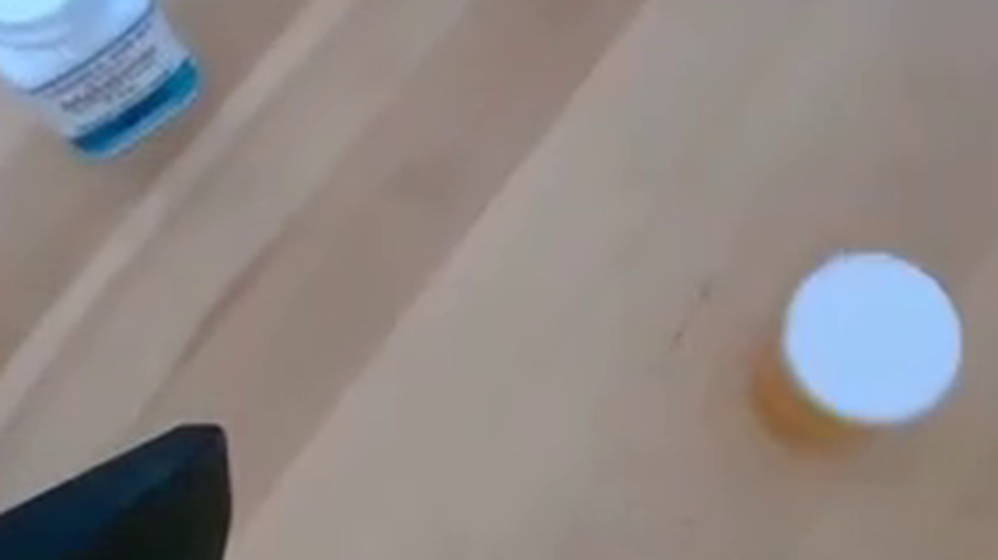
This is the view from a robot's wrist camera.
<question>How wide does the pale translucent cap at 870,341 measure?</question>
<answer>~4.4 centimeters</answer>
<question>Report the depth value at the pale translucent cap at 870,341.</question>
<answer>~29.2 centimeters</answer>
